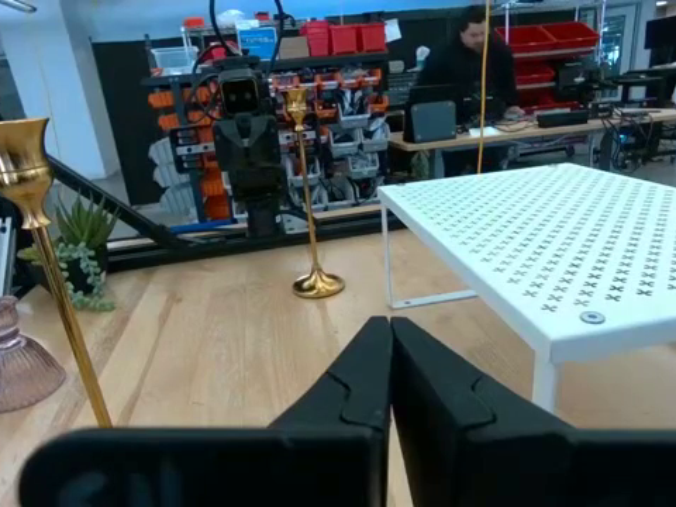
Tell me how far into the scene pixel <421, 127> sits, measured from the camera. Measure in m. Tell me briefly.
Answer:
About 2.24 metres.
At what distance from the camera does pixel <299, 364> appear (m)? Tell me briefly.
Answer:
0.43 metres, roughly.
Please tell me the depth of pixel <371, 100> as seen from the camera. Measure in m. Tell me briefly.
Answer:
Close to 2.25 metres.
